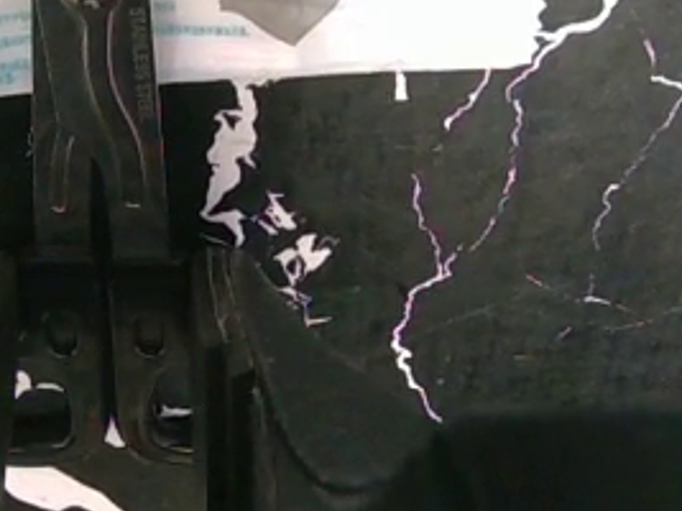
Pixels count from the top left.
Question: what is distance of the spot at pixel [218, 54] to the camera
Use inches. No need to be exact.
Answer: The depth is 5 inches.

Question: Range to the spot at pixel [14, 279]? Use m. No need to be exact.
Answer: The depth is 0.13 meters.

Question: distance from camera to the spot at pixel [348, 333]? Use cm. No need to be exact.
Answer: It's roughly 16 centimeters from the lens.

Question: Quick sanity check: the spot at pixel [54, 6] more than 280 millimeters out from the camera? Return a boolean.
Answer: False

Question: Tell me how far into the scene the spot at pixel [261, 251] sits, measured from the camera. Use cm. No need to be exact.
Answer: About 15 centimeters from the camera.

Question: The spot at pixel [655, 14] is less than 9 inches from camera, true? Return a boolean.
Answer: True

